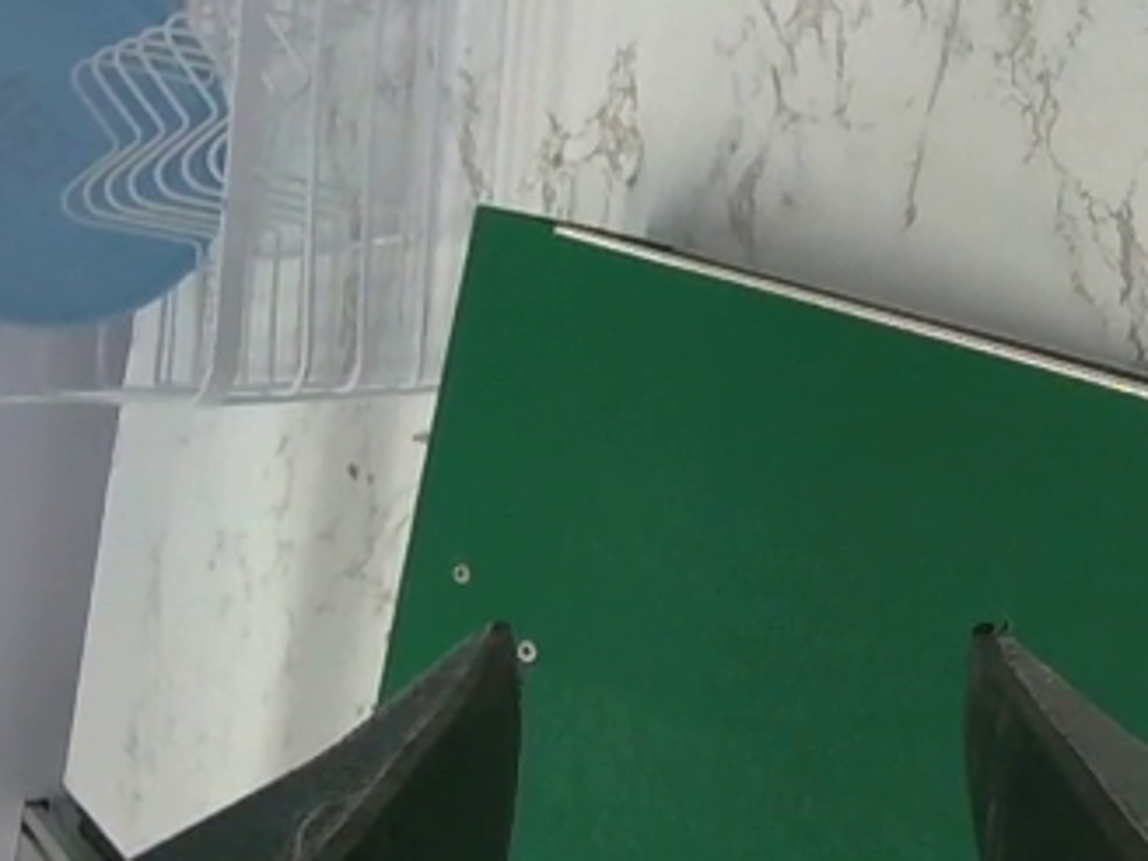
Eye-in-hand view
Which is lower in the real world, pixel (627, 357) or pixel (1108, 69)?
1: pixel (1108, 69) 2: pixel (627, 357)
1
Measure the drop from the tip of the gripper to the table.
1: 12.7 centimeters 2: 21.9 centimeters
2
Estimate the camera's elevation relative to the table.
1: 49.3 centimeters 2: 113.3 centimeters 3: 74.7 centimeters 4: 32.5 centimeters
4
